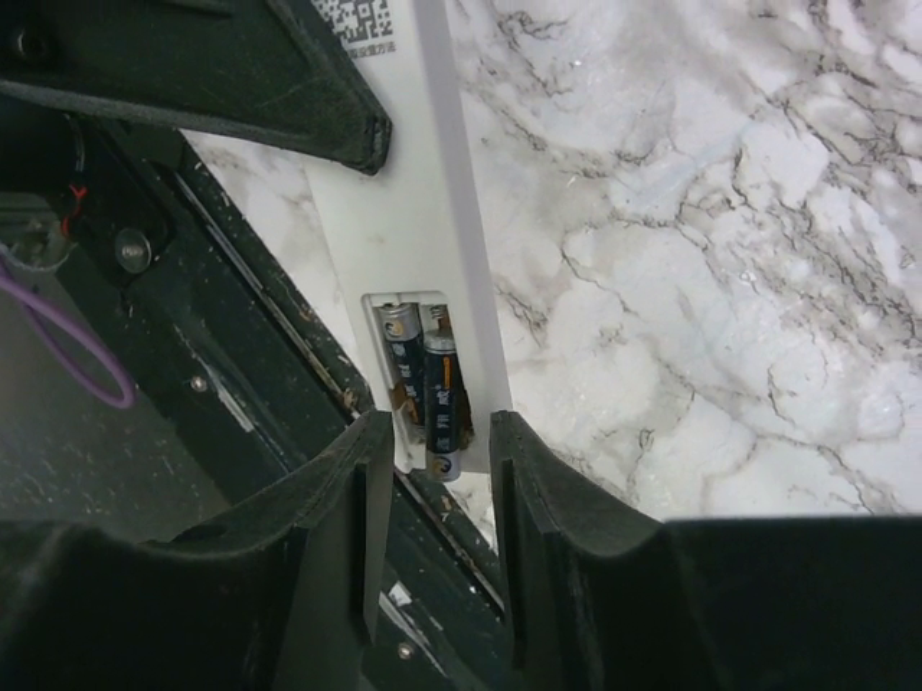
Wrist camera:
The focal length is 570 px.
How far to go forward till I'm level with the battery near 442,375, in centimeters? A rough figure will do.
About 1 cm.
